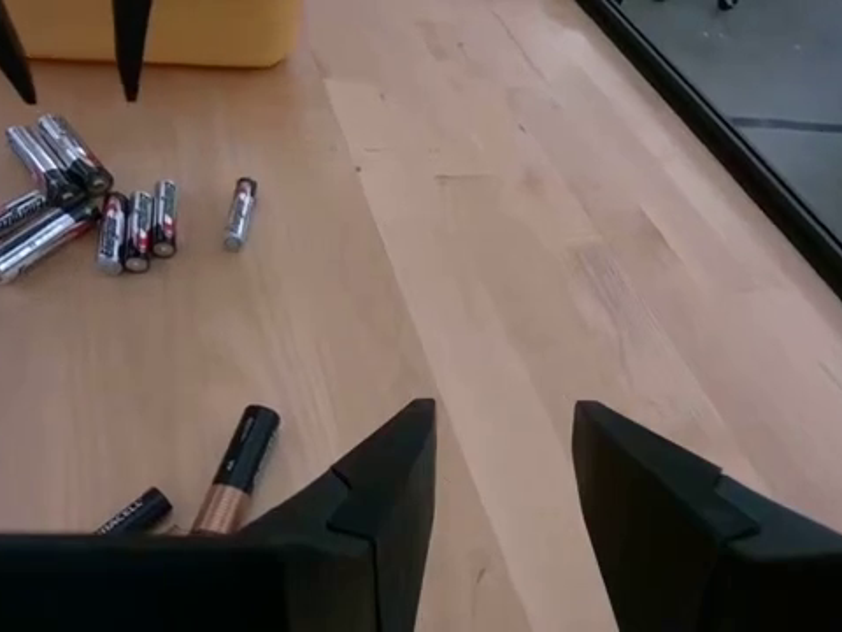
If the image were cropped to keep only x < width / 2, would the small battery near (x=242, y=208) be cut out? no
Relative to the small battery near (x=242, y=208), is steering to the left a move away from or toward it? toward
